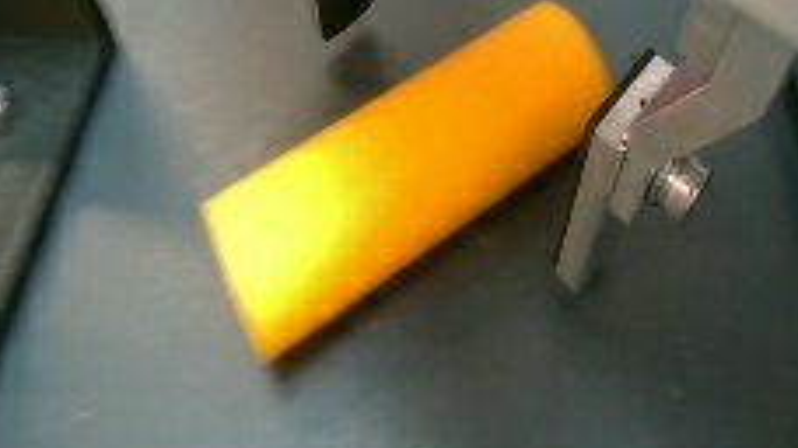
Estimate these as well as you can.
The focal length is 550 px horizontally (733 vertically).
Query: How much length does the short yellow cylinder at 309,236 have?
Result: 9.8 centimetres
